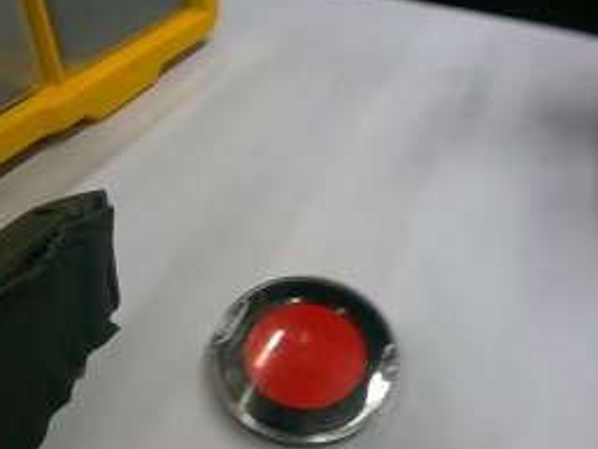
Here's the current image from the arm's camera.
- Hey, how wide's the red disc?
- From the image, the width of the red disc is estimated at 4.0cm.
